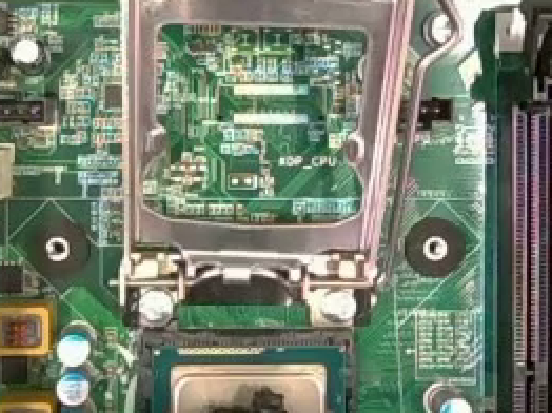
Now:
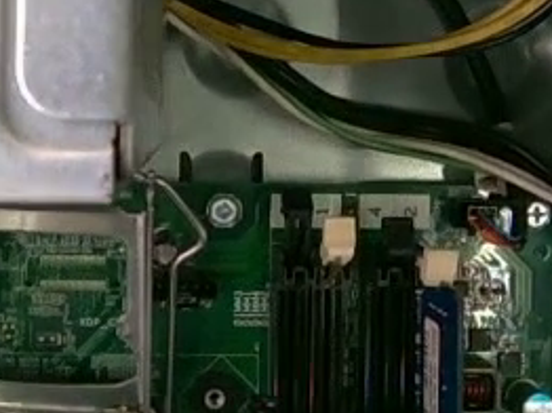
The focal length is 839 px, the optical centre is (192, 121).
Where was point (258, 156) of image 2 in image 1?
out of view
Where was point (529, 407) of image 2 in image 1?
out of view
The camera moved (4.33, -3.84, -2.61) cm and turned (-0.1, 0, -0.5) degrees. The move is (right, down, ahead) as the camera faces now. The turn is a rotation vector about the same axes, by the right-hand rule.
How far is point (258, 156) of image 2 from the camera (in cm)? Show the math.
Match in image 1: out of view, so can't triangulate
Estimated depth ≈ 20.2 cm
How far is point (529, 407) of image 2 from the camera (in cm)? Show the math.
Match in image 1: out of view, so can't triangulate
Estimated depth ≈ 18.6 cm
